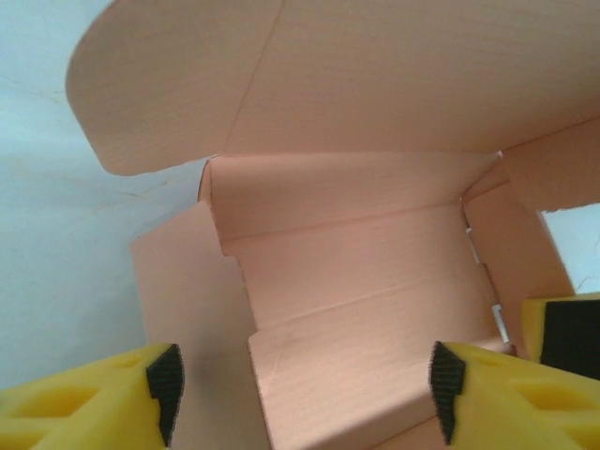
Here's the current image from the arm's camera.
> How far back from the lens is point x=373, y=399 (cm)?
17
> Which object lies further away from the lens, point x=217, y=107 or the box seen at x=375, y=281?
box seen at x=375, y=281
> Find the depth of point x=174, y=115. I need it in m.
0.08
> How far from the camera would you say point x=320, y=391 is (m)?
0.16
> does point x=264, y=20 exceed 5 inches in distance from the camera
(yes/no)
no
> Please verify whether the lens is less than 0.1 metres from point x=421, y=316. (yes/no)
no
